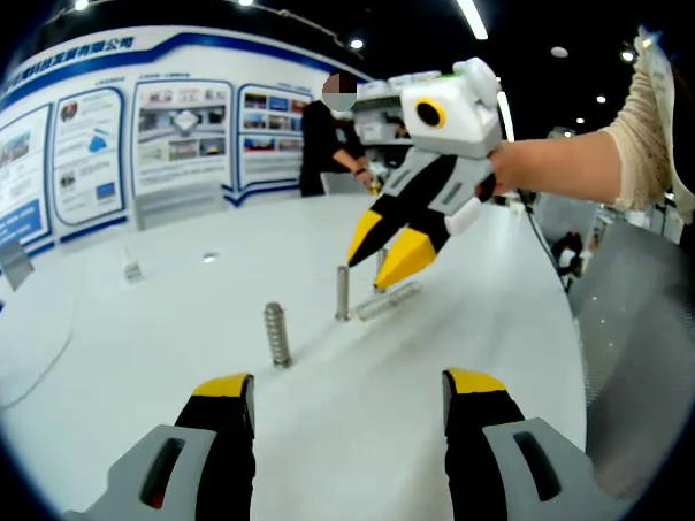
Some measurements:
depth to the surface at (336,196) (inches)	55.9
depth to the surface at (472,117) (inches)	5.4
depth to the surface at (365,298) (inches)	11.7
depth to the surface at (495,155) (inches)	6.7
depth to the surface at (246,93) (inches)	70.1
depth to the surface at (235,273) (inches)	14.2
